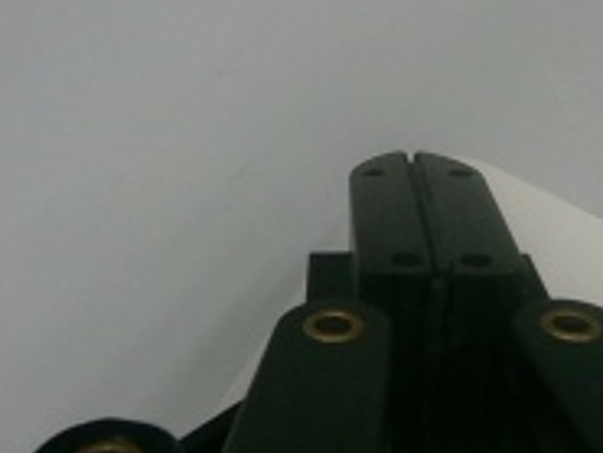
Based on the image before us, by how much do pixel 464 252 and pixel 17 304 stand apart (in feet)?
0.338

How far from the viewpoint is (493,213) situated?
0.302 ft

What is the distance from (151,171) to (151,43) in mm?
36

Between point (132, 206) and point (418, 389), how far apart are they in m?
0.095

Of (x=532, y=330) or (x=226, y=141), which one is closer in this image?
(x=532, y=330)

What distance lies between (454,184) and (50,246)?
94 mm

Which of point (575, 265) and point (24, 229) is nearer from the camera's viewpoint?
point (575, 265)

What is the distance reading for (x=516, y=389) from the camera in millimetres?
71

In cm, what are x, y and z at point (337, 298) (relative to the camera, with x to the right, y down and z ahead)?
(0.5, 0.9, 8.7)

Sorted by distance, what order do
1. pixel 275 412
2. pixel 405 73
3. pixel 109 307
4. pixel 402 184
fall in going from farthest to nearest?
pixel 405 73 → pixel 109 307 → pixel 402 184 → pixel 275 412

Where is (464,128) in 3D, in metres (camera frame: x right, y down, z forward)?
(0.038, -0.022, 0.160)

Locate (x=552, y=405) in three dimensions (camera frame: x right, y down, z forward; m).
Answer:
(0.023, 0.017, 0.063)

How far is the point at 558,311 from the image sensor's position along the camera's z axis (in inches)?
2.94

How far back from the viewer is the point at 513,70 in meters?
0.167

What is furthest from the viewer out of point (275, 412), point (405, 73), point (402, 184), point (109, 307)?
point (405, 73)

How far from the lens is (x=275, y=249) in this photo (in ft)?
0.493

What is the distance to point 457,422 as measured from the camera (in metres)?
0.081

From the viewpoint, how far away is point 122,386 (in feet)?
0.458

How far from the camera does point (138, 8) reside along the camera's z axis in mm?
184

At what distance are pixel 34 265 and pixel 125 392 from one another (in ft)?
0.117

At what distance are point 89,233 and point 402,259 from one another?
9.2 centimetres

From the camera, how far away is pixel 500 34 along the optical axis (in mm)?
171
